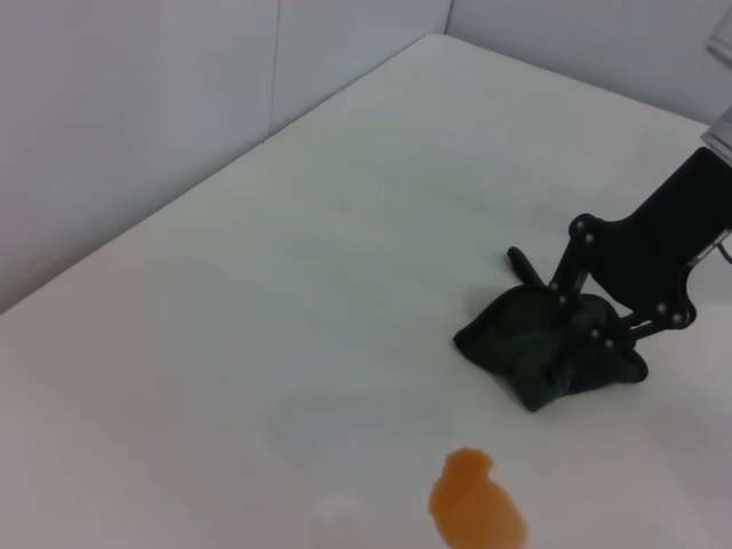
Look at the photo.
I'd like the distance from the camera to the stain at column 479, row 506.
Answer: About 37.7 cm.
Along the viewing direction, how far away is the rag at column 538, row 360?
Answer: About 44.0 cm.
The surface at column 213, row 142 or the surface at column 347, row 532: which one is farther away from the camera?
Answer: The surface at column 213, row 142.
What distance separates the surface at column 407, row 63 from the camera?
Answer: About 80.3 cm.
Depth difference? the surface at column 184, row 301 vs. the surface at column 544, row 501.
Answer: About 6.9 cm.
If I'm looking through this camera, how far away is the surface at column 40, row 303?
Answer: About 43.2 cm.
